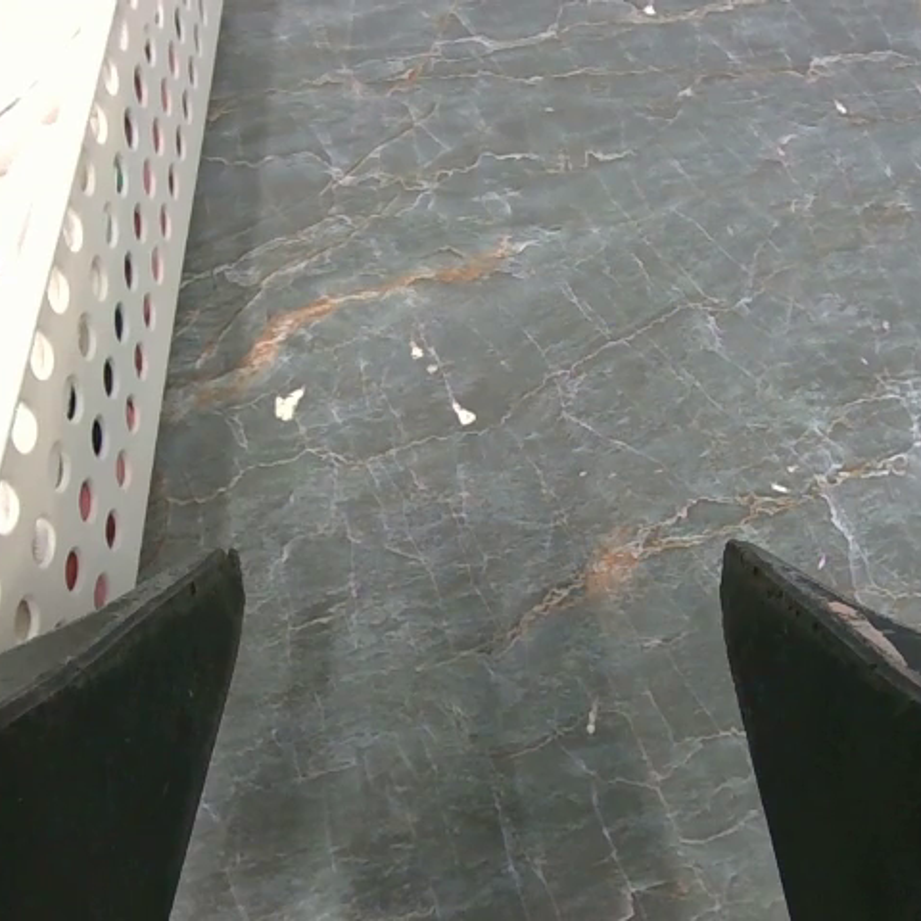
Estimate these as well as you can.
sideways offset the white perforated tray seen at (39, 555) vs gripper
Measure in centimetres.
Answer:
Left: 8.0 centimetres.
